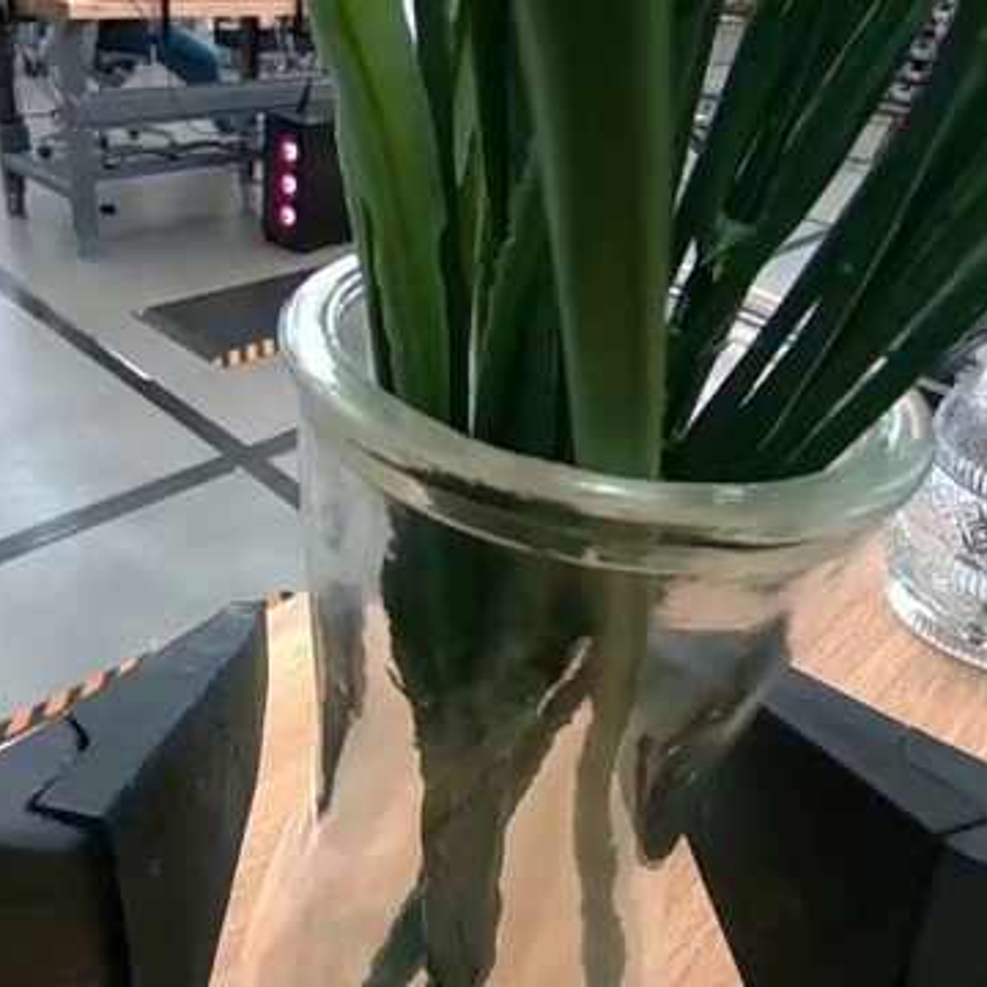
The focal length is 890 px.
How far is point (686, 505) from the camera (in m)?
0.06
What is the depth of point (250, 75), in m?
3.34
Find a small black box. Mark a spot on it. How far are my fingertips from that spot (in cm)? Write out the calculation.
Where the fingertips would meet: at (472, 656), depth ≈ 11.0 cm
Small black box: at (308, 223), depth ≈ 335.6 cm
Ahead = object depth − fingertip depth = 335.6 − 11.0 = 324.6 cm
Right of the fingertips ≈ -31.8 cm
Down from the fingertips ≈ -107.0 cm
Total distance = √(ahead² + right² + down²) = √(324.6² + (-31.8)² + (-107.0)²) = 343.3 cm
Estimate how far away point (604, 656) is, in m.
0.07
